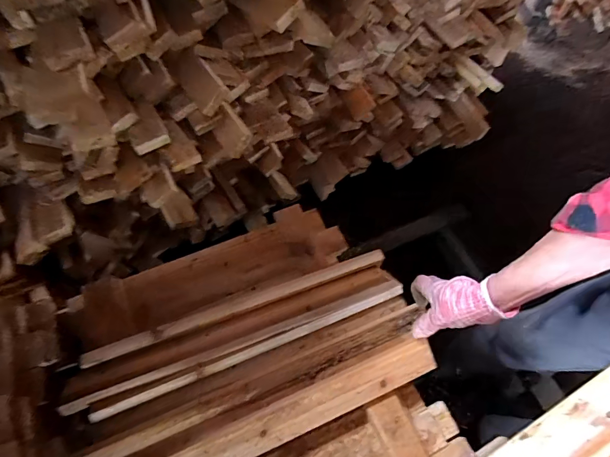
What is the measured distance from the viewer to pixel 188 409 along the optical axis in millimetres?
520

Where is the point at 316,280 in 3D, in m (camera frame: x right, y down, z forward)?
(0.019, 0.084, 0.597)

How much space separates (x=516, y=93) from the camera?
1451 millimetres

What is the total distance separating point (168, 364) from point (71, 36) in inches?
17.83

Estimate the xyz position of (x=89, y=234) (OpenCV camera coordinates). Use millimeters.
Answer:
(-468, 13, 797)

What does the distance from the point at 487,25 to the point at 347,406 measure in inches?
33.89

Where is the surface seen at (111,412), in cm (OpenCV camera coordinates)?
(-26.6, 25.3, 50.5)

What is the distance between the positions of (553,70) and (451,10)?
113.3cm

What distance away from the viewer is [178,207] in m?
0.713

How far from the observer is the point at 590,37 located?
1.673 metres

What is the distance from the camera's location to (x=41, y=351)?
0.550 meters

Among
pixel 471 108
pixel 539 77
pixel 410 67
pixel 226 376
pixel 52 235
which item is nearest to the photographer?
pixel 226 376

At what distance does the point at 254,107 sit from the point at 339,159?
33.7 centimetres

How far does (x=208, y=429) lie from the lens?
1.687 ft

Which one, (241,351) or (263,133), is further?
(263,133)

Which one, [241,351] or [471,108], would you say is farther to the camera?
[471,108]

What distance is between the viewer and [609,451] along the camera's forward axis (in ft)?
1.091

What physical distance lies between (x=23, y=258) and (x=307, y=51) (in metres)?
0.631

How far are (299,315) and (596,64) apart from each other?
72.48 inches

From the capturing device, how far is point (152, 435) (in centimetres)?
50.6

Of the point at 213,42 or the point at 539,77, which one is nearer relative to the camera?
the point at 213,42

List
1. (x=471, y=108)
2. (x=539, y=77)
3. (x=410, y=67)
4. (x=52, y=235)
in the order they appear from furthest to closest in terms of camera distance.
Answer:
(x=539, y=77), (x=471, y=108), (x=410, y=67), (x=52, y=235)

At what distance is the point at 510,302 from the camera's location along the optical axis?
1.506ft
